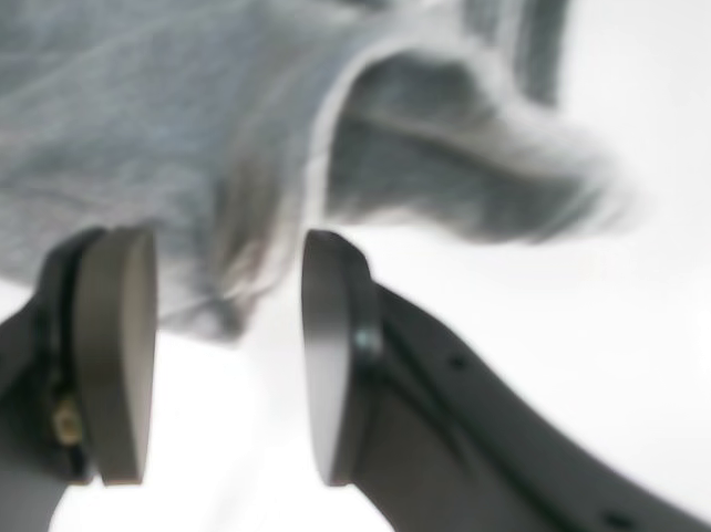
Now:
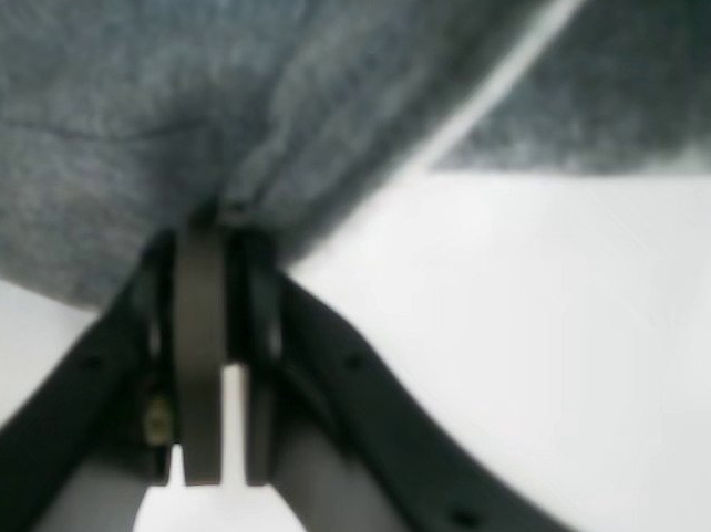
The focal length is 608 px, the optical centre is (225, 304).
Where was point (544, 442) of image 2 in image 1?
[318, 496]
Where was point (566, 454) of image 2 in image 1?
[330, 503]
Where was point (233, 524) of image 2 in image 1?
out of view
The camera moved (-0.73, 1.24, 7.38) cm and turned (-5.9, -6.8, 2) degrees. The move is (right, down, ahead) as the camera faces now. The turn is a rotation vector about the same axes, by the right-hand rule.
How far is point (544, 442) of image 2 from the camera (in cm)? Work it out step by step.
In image 1: (318, 496)
Lens distortion: small
Corrected for the turn = (318, 496) rotated by (5.9, 6.8, -2) degrees = (396, 428)
Parallax in x = 396 - 544 = -148 px
Pixels from centre = 396 - 225 = 171 px
Depth = (focal length × move right - pixels from centre × move ahead) / parallax = (608 × (-0.73) - 171 × 7.38) / (-148) = (-443.84 - 1261.98) / (-148) = -1705.82 / (-148) = 11.5 cm
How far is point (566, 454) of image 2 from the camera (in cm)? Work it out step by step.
In image 1: (330, 503)
Lens distortion: small
Corrected for the turn = (330, 503) rotated by (5.9, 6.8, -2) degrees = (408, 435)
Parallax in x = 408 - 566 = -158 px
Pixels from centre = 408 - 225 = 183 px
Depth = (focal length × move right - pixels from centre × move ahead) / parallax = (608 × (-0.73) - 183 × 7.38) / (-158) = (-443.84 - 1350.54) / (-158) = -1794.38 / (-158) = 11.4 cm
